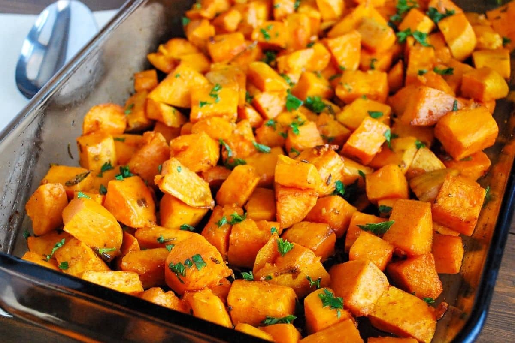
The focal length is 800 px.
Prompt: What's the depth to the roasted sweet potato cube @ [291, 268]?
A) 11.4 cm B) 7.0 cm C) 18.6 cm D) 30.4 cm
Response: D)

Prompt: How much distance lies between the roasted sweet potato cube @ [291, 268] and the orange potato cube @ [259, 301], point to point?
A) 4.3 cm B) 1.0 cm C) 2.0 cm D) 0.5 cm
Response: C)

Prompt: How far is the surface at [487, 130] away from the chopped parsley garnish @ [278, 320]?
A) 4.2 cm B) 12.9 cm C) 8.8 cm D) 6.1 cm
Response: B)

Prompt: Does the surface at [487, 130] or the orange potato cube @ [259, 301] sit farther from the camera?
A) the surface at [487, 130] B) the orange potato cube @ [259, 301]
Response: A)

